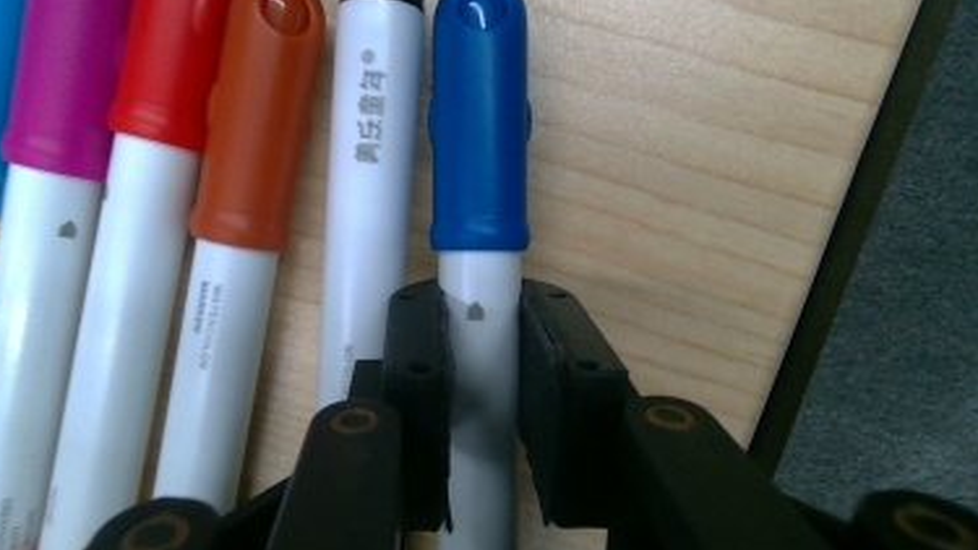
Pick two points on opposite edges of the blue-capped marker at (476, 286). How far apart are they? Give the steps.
Real size ≈ 1.1 cm
Opposite edges: (442, 286), (517, 286)
Size in pixels = 517 - 442 = 75 px
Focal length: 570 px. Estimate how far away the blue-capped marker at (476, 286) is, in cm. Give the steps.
Distance from the camera = focal length * real size / size in pixels = 570 * 1.1 / 75 = 8.4 cm
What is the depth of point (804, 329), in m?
0.109
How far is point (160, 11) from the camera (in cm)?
9.3
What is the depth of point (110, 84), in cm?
9.7
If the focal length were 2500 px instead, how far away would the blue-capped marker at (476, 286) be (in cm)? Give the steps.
Distance from the camera = focal length * real size / size in pixels = 2500 * 1.1 / 75 = 36.7 cm
